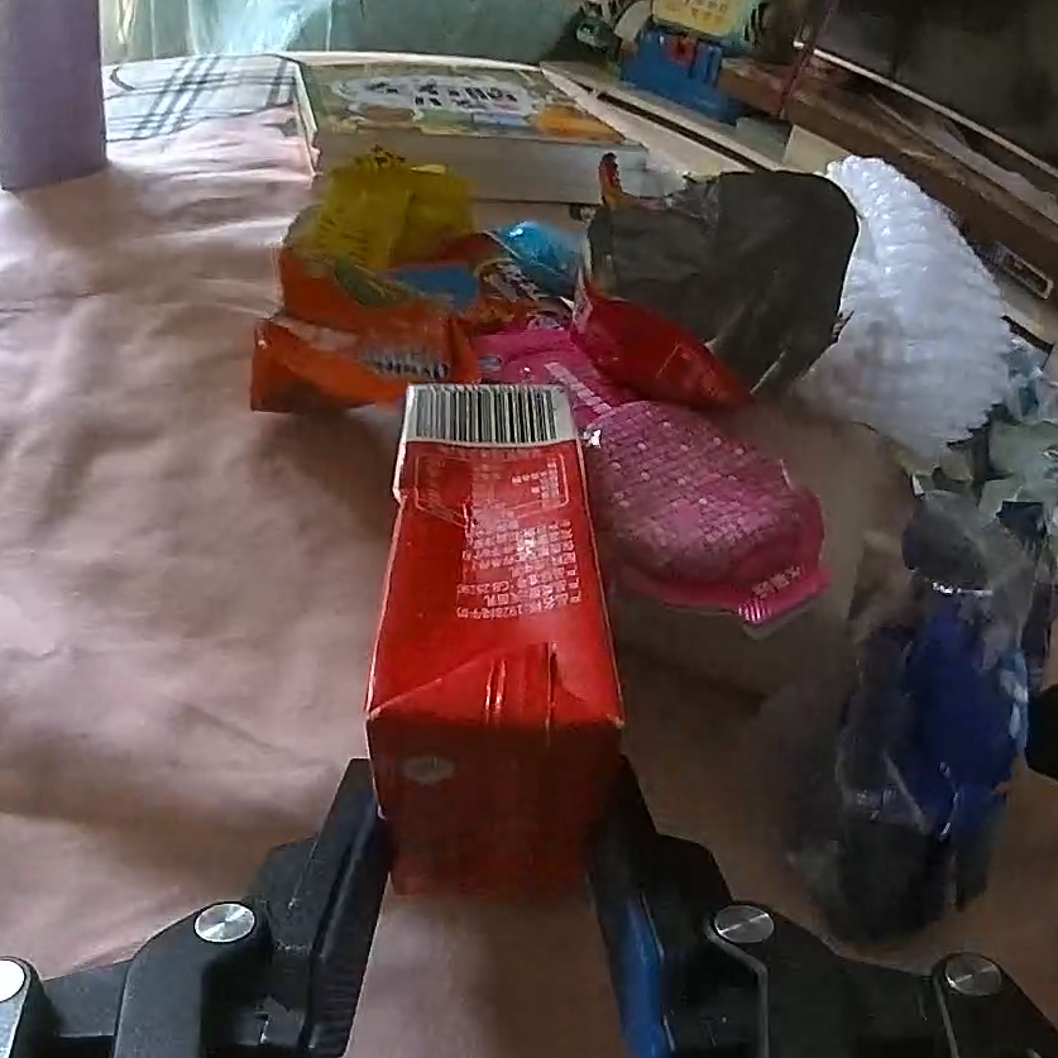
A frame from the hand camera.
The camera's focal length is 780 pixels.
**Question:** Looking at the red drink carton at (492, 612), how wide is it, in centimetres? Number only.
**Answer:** 3.3

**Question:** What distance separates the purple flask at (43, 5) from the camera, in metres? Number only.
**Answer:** 0.246

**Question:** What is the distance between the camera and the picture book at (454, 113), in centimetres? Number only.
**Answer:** 33.0

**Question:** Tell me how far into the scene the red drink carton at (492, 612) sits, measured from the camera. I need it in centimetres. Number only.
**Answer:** 11.0

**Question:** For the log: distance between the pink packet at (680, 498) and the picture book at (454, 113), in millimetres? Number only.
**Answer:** 294

